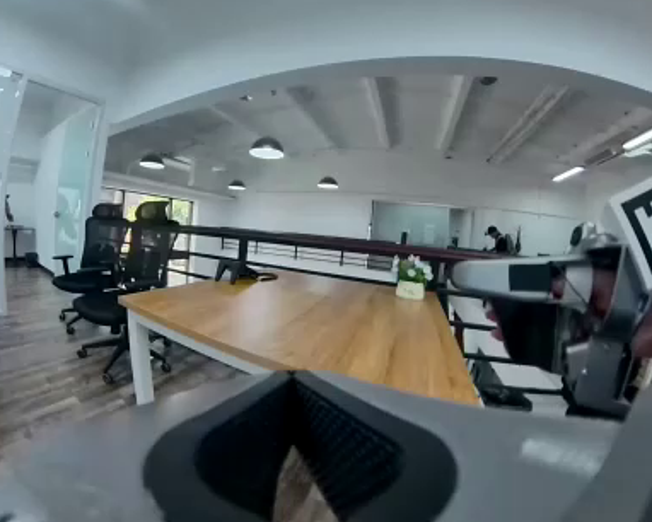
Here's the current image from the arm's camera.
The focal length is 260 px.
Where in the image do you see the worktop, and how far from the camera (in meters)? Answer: (311,318), 0.8 m
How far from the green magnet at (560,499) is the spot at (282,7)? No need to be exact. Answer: No green magnet in view, so I can't say.
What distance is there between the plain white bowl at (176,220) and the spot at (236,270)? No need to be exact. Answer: The camera can't see the plain white bowl from here.
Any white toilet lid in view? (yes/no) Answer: No
